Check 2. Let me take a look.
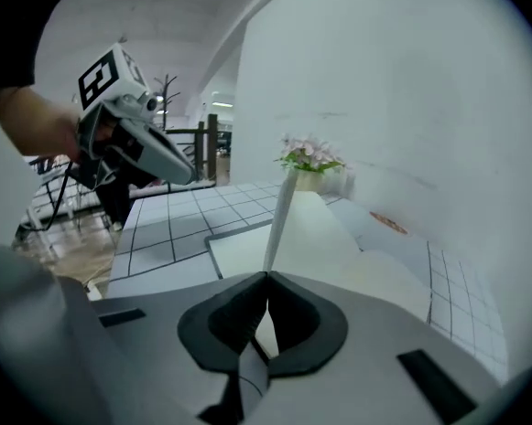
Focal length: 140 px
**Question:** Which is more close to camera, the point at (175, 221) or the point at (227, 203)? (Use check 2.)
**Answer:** The point at (175, 221) is nearer.

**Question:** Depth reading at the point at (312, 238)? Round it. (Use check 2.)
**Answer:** It's roughly 25cm from the lens.

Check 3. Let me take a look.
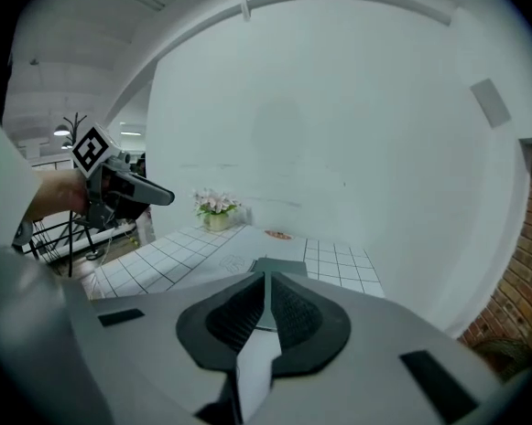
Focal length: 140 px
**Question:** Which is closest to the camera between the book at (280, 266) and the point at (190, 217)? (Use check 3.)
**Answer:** That would be the book at (280, 266).

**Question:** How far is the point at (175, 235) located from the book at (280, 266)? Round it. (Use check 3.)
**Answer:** 46cm or so.

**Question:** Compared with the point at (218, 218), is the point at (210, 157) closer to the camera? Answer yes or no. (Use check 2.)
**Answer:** no

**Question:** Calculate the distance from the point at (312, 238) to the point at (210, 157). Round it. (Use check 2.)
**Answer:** Estimated: 258cm.

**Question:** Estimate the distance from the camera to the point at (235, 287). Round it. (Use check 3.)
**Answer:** The point at (235, 287) sits about 8cm away.

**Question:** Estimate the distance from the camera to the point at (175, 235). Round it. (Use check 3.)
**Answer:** 54cm, roughly.

